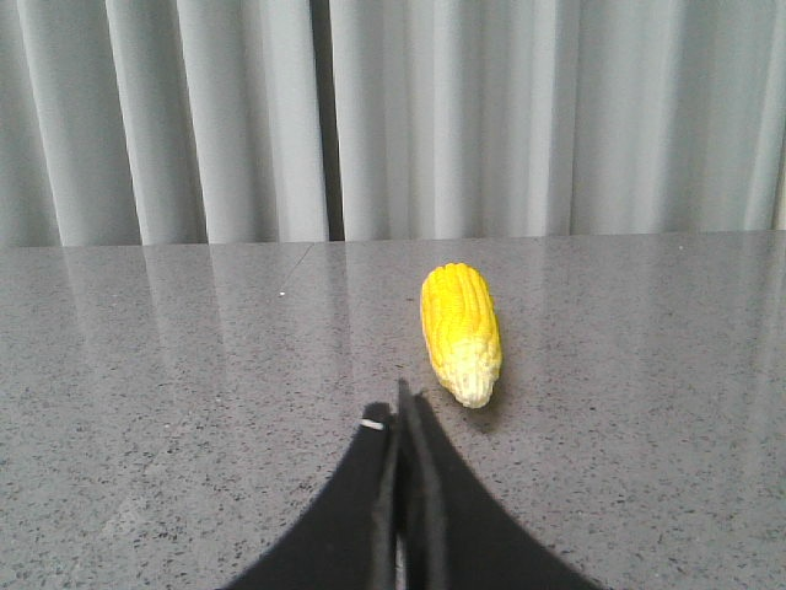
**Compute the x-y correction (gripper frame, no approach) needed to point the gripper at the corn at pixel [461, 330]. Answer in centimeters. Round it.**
Right: 4 centimeters, then down: 8 centimeters

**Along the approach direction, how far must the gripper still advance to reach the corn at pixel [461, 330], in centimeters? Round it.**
Roughly 23 centimeters

